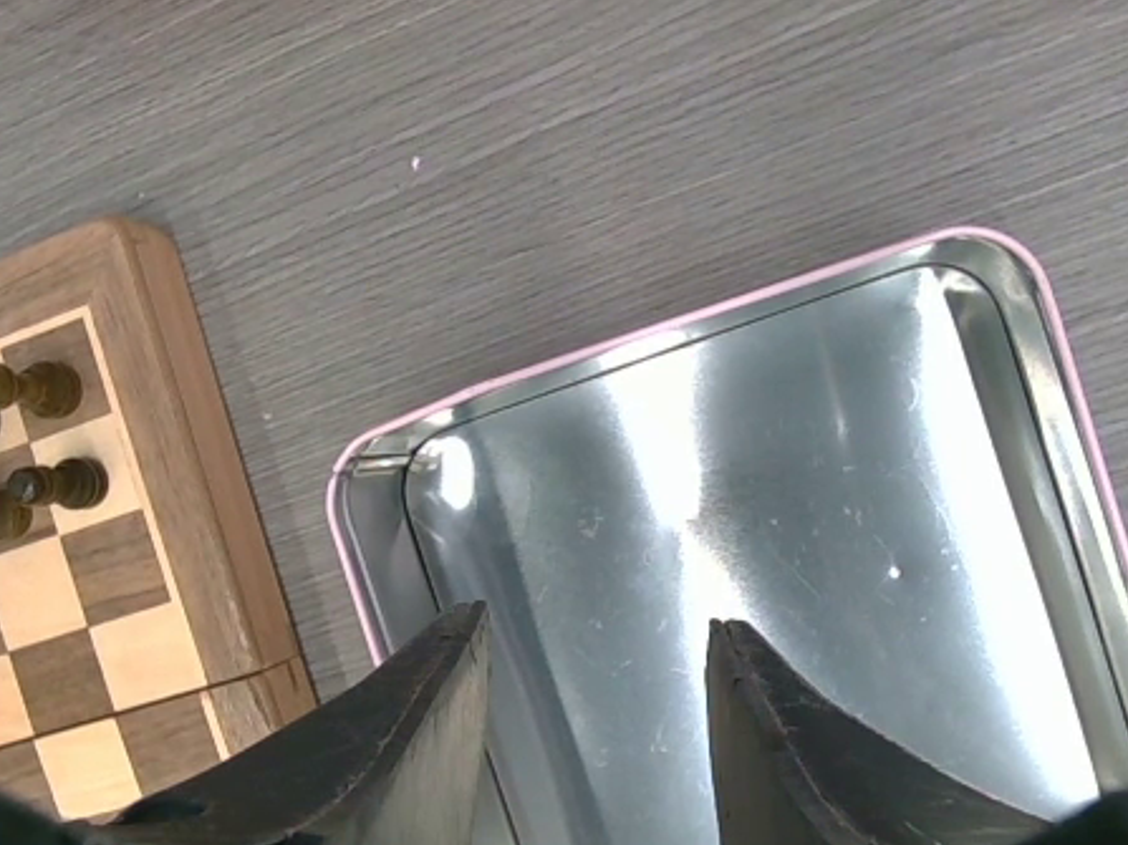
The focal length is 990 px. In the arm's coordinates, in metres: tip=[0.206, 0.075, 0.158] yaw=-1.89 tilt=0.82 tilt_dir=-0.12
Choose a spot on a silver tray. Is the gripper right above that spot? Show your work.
Silver tray: pixel (846, 457)
Spot straight below the gripper: (707, 544)
Error right in the image ~ 0.039 m
Error up in the image ~ 0.026 m
Image right, in the arm's axes = (cos(yaw), sin(yaw)) = (cos(-1.89), sin(-1.89)) = (-0.314, -0.949)
Image up, in the arm's axes = (-sin(yaw), cos(yaw)) = (0.949, -0.314)
Move = error right * image right + error up * image up = 0.039 * (-0.314, -0.949) + 0.026 * (0.949, -0.314) = (0.012, -0.045) m
Target = tip + move = (0.206, 0.075) + (0.012, -0.045) = (0.218, 0.030) m
Distance to move = sqrt(0.012**2 + (-0.045)**2) = 0.047 m
Lined up (within 0.02 m)? 0.047 >= 0.02, so no
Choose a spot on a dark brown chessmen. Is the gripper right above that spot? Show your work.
Dark brown chessmen: pixel (44, 392)
Spot straight below the gripper: (707, 544)
Error right in the image ~ -0.192 m
Error up in the image ~ 0.044 m
Image right, in the arm's axes = (cos(yaw), sin(yaw)) = (cos(-1.89), sin(-1.89)) = (-0.314, -0.949)
Image up, in the arm's axes = (-sin(yaw), cos(yaw)) = (0.949, -0.314)
Move = error right * image right + error up * image up = -0.192 * (-0.314, -0.949) + 0.044 * (0.949, -0.314) = (0.102, 0.168) m
Target = tip + move = (0.206, 0.075) + (0.102, 0.168) = (0.308, 0.243) m
Distance to move = sqrt(0.102**2 + 0.168**2) = 0.197 m
Lined up (within 0.02 m)? 0.197 >= 0.02, so no
